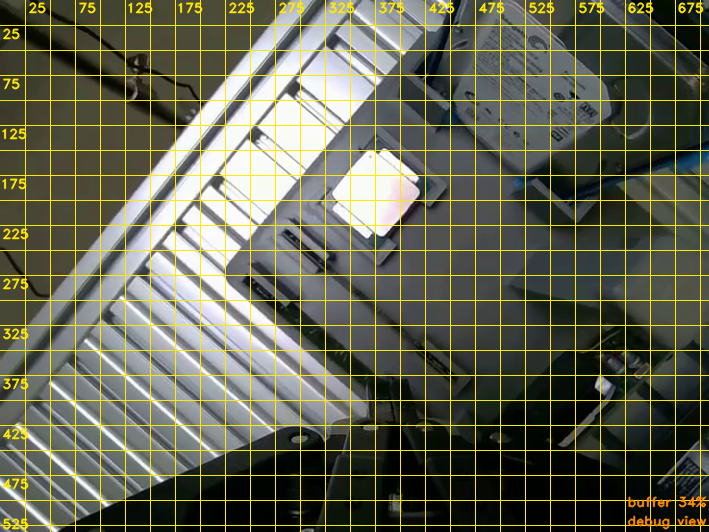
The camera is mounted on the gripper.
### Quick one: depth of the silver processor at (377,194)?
26.1 centimeters

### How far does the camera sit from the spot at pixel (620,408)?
28.0 centimeters

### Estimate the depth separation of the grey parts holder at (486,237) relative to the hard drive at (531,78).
9.5 centimeters

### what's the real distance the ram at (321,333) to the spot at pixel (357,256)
5.3 centimeters

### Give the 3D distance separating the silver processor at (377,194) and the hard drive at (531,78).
10.8 centimeters

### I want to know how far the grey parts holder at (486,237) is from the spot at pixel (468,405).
10.6 centimeters

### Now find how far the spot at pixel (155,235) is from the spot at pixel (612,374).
28.1 centimeters

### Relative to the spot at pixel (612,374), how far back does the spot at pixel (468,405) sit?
7.0 centimeters

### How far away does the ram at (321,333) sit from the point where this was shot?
27.3 centimeters

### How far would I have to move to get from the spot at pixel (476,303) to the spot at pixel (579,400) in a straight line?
8.8 centimeters

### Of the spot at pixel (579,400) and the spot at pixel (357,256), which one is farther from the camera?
the spot at pixel (357,256)

